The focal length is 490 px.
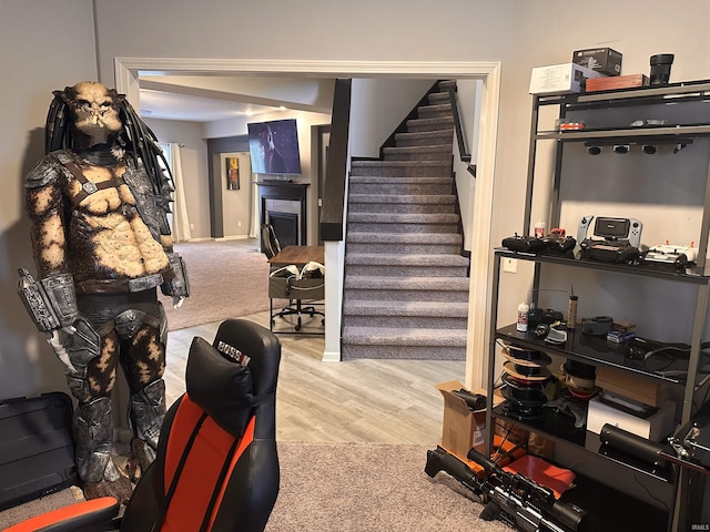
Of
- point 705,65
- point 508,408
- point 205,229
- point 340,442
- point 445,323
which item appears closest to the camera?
point 705,65

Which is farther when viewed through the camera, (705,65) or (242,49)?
(242,49)

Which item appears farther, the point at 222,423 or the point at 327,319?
the point at 327,319

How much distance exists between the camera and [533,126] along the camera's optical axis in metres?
2.01

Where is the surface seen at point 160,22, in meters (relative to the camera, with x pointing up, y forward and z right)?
(1.15, 2.33, -0.92)

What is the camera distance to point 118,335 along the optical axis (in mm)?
2080

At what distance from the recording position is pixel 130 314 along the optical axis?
206cm

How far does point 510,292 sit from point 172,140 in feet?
28.6

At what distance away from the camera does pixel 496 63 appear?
230 cm

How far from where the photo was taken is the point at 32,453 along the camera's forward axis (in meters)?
2.13

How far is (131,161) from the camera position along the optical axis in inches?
84.0

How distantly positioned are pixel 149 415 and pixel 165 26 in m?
1.82

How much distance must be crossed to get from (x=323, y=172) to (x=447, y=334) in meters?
4.20

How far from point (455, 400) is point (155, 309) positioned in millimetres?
1428

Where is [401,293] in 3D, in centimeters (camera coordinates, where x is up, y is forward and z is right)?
(-23, 414, 39)

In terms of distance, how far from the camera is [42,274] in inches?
73.1

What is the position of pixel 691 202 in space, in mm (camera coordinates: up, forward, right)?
(233, 1802, 1229)

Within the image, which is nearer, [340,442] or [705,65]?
[705,65]

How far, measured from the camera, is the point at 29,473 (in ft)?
6.91

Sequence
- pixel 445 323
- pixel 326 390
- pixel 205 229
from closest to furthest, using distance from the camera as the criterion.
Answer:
pixel 326 390 → pixel 445 323 → pixel 205 229

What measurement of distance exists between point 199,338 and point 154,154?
1.24 metres

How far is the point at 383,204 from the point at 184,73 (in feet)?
8.64

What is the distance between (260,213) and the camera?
8.75 m
